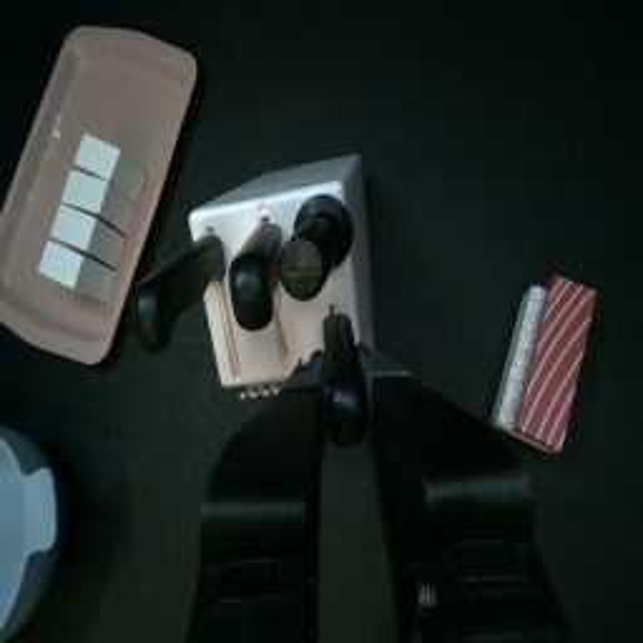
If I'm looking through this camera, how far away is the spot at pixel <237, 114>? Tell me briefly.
I'd estimate 31.8cm.

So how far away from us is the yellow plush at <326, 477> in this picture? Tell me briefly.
I'd need a view that shows the yellow plush, and this one doesn't.

